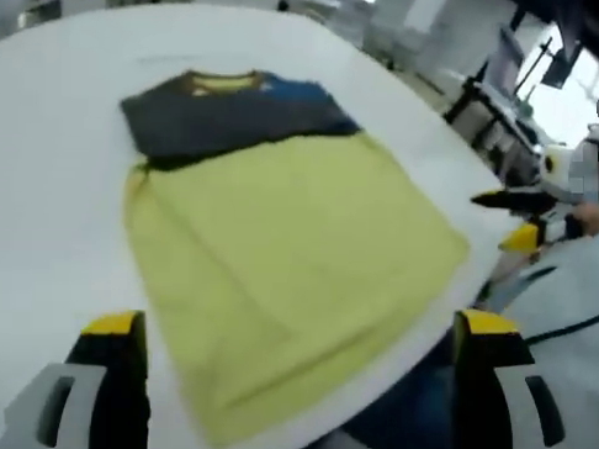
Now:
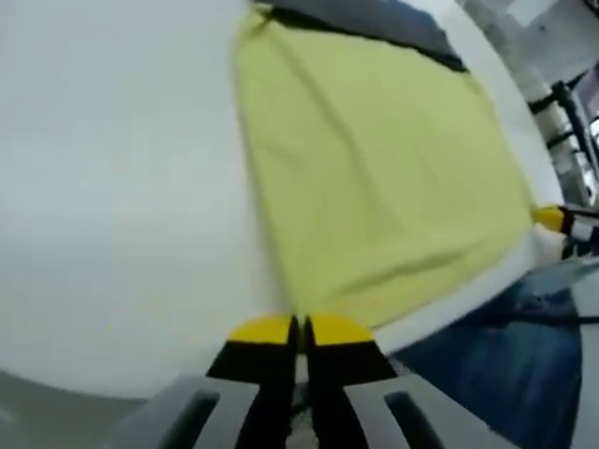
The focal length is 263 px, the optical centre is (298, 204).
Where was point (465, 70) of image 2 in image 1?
[358, 130]
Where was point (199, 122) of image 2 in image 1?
[114, 300]
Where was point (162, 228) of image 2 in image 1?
hidden
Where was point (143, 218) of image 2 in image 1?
hidden
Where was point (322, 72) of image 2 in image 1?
[203, 215]
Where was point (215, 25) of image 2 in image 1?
[107, 193]
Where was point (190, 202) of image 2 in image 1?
hidden
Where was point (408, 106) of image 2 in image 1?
[295, 211]
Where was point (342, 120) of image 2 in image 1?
[227, 260]
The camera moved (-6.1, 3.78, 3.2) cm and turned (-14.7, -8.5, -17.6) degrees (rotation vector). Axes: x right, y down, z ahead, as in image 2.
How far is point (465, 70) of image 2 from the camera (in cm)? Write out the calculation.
Same point in image 1: (358, 130)
Lens distortion: too large to triangulate
Estimated depth ≈ 30.4 cm
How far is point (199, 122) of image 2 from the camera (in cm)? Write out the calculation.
Same point in image 1: (114, 300)
Lens distortion: too large to triangulate
Estimated depth ≈ 14.4 cm
